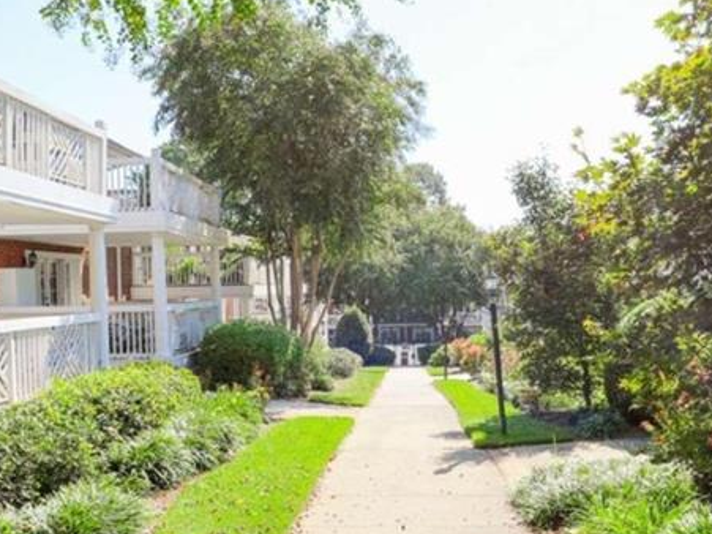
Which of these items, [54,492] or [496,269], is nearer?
[54,492]

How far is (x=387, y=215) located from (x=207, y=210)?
15.6 feet

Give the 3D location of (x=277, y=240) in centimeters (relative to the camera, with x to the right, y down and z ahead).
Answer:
(-225, -73, 2274)

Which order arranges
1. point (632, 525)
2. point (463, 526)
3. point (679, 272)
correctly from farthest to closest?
point (463, 526) > point (632, 525) > point (679, 272)

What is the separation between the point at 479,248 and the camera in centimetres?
4046

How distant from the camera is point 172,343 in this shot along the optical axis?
16725mm

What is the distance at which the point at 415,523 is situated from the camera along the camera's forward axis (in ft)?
25.5

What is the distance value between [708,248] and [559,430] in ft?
29.5

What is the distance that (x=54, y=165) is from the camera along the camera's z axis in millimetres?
11832

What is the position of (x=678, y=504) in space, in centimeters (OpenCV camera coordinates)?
(291, 214, 680)

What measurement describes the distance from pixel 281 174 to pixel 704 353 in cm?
1523

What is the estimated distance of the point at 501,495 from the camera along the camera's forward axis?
877 cm

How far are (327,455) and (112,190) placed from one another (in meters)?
8.14

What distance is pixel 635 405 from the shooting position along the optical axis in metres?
9.95

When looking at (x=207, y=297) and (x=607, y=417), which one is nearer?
(x=607, y=417)

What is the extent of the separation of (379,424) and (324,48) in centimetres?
916

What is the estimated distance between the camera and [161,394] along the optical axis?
1124 centimetres

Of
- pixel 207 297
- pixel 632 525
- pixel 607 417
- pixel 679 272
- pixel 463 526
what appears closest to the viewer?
pixel 679 272

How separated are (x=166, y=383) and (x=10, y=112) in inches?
175

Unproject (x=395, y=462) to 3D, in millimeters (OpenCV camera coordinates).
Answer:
(576, 2768, 10902)

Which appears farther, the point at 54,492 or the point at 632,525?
the point at 54,492

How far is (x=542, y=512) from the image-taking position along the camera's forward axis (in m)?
7.58

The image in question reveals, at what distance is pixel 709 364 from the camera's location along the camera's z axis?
4298 mm
